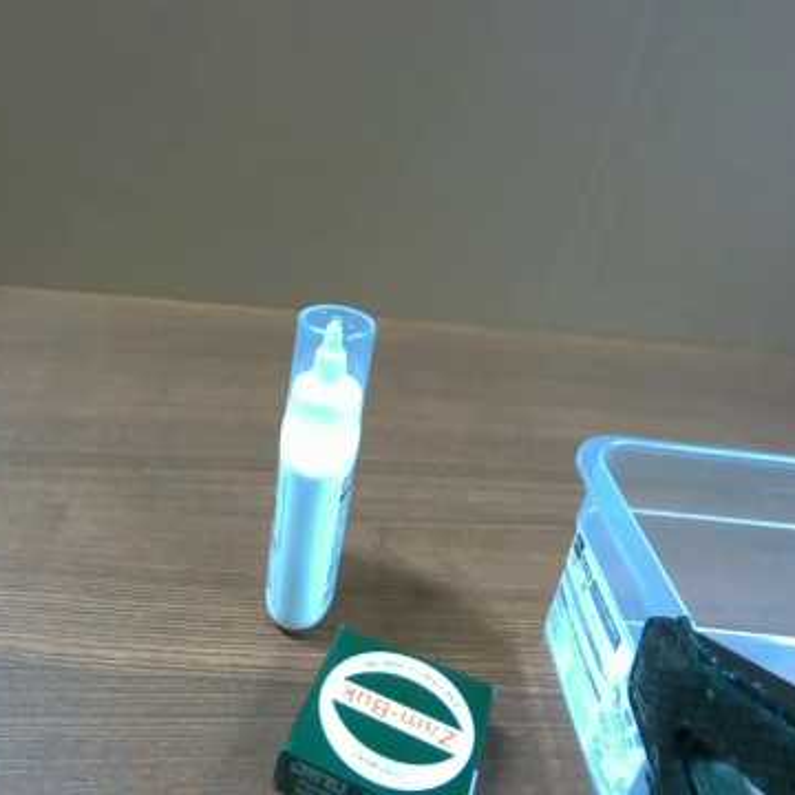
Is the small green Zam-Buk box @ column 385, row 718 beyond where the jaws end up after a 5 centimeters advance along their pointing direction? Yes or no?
yes
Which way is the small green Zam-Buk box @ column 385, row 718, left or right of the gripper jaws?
right
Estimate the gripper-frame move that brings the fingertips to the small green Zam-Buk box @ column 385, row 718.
right: 3.4 centimeters, down: 14.4 centimeters and forward: 11.0 centimeters
